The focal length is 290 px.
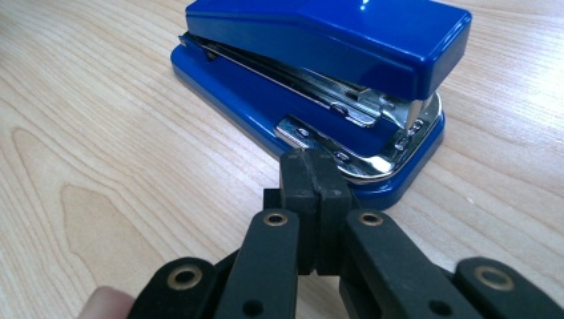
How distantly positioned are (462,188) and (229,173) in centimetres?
9.0

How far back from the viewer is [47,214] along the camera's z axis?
124mm

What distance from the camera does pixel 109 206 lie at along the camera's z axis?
0.399 ft

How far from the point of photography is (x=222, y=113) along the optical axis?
0.461ft

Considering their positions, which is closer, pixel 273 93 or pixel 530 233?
pixel 530 233

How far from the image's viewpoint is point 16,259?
115 mm

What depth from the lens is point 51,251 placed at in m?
0.12

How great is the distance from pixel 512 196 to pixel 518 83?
0.06m

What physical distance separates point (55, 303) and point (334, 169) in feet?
0.36

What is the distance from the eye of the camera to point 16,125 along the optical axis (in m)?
0.16

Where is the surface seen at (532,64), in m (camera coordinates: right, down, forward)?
(0.114, -0.043, 0.130)

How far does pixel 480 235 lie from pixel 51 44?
26.5 centimetres

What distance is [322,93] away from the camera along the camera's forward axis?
11.3 centimetres

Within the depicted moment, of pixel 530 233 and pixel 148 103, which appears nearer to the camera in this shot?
pixel 530 233

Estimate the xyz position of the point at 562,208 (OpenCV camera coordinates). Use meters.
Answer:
(0.095, 0.017, 0.097)

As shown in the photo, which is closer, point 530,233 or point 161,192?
point 530,233

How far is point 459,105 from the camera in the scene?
12.4cm

